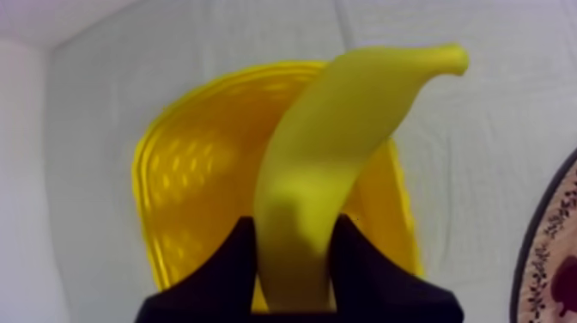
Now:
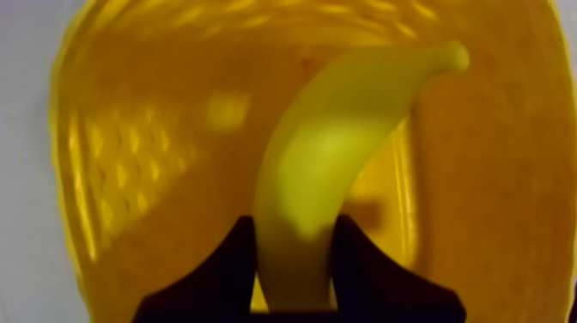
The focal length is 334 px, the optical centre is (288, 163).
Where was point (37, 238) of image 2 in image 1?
[108, 270]
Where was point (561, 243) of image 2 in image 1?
[410, 246]
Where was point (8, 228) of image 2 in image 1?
[82, 265]
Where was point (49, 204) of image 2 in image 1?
[117, 245]
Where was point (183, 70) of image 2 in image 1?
[204, 158]
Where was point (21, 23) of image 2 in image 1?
[81, 114]
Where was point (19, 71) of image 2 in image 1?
[85, 151]
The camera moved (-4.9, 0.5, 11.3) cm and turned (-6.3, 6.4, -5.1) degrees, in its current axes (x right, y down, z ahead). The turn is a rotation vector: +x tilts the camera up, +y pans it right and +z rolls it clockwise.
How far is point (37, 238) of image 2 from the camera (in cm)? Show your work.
Same point in image 1: (108, 270)
Lens distortion: too large to triangulate
Estimated depth: about 24.2 cm
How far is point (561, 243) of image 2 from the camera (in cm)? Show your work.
Same point in image 1: (410, 246)
Lens distortion: too large to triangulate
Estimated depth: about 8.6 cm
